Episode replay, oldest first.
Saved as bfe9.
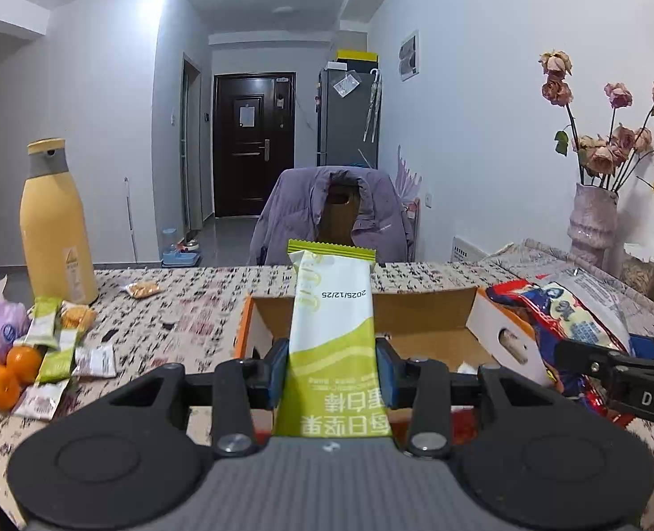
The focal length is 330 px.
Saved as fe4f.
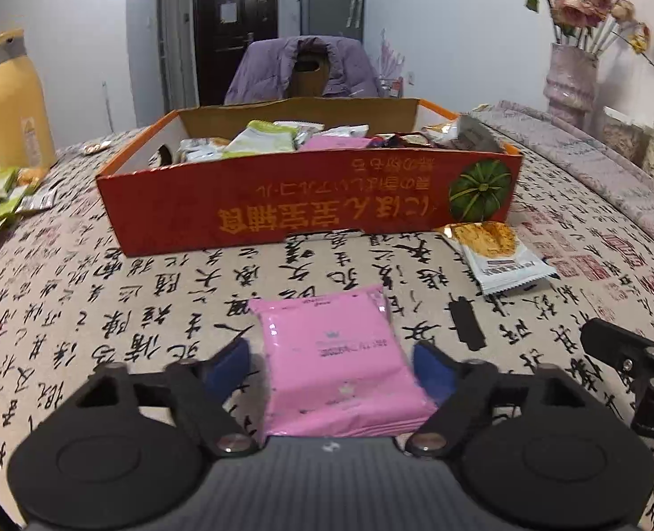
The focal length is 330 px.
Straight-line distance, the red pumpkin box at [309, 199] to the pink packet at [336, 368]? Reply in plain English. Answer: They're about 12.7 cm apart.
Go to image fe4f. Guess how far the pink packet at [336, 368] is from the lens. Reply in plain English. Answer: Close to 13.4 cm.
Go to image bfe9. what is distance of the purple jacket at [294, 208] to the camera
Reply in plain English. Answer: I'd estimate 123.5 cm.
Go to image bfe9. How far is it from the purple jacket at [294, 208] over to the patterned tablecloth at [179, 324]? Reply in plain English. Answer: roughly 82.4 cm
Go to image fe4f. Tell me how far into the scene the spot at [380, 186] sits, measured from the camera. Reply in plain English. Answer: 22.6 cm from the camera.
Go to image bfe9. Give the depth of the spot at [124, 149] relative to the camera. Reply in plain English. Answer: It's 226.9 cm away.
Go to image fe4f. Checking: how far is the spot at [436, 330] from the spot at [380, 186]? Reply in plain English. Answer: roughly 10.7 cm
